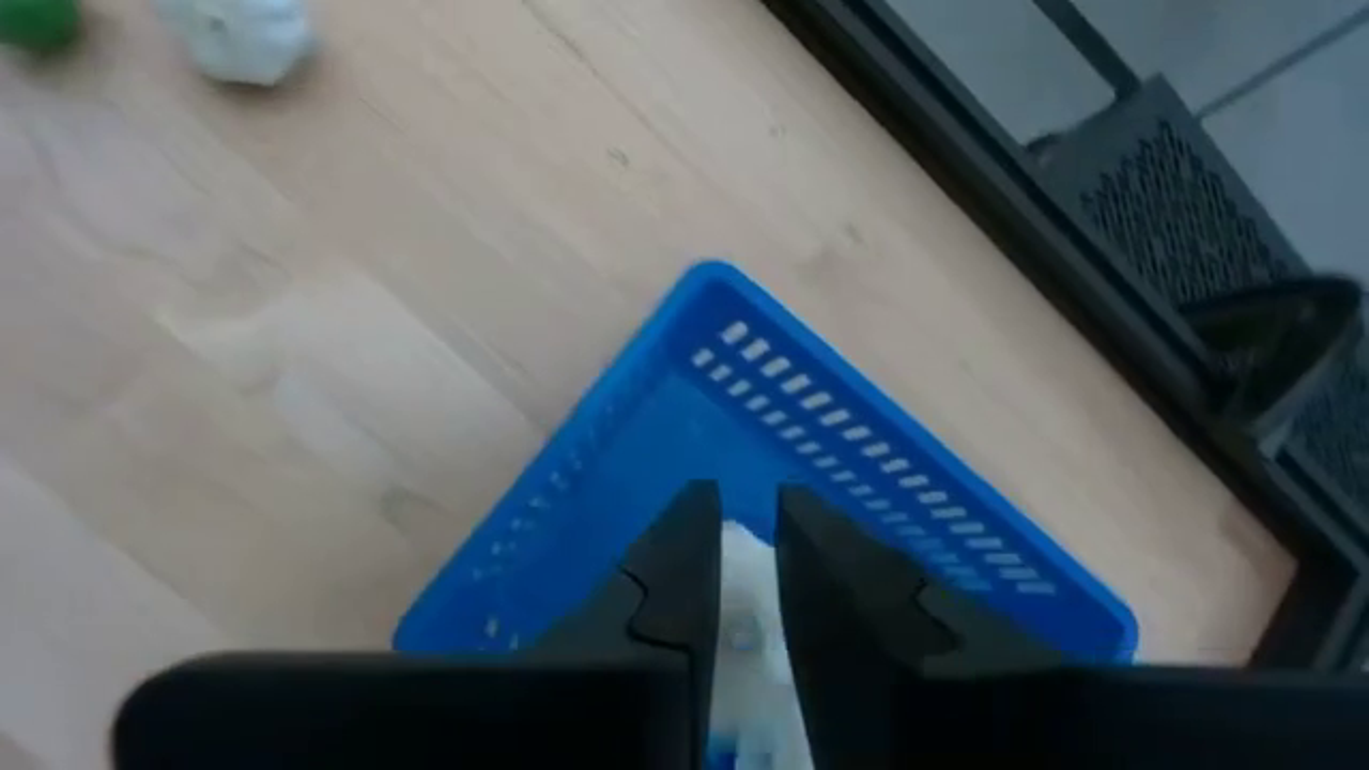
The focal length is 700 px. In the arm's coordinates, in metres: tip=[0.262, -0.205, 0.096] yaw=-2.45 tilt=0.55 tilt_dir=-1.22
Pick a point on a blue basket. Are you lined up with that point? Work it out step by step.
Blue basket: pixel (730, 403)
Spot straight below the gripper: (657, 502)
Error right in the picture ≈ 0.021 m
Error up in the picture ≈ 0.030 m
Picture right, in the arm's axes = (cos(yaw), sin(yaw)) = (cos(-2.45), sin(-2.45)) = (-0.770, -0.638)
Picture up, in the arm's axes = (-sin(yaw), cos(yaw)) = (0.638, -0.770)
Move = error right × picture right + error up × picture up = 0.021 × (-0.770, -0.638) + 0.030 × (0.638, -0.770) = (0.003, -0.036) m
New position = tip + move = (0.262, -0.205) + (0.003, -0.036) = (0.265, -0.241) m
Distance to move = √(0.003² + (-0.036)²) = 0.036 m
Lined up (within 0.02 m)? 0.036 ≥ 0.02, so no
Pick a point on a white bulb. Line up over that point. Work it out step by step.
White bulb: pixel (244, 35)
Spot straight below the gripper: (657, 502)
Error right in the picture ≈ -0.113 m
Error up in the picture ≈ 0.119 m
Picture right, in the arm's axes = (cos(yaw), sin(yaw)) = (cos(-2.45), sin(-2.45)) = (-0.770, -0.638)
Picture up, in the arm's axes = (-sin(yaw), cos(yaw)) = (0.638, -0.770)
Move = error right × picture right + error up × picture up = -0.113 × (-0.770, -0.638) + 0.119 × (0.638, -0.770) = (0.163, -0.020) m
New position = tip + move = (0.262, -0.205) + (0.163, -0.020) = (0.425, -0.225) m
Distance to move = √(0.163² + (-0.020)²) = 0.164 m
Lined up before the move (within 0.02 m)? 0.164 ≥ 0.02, so no
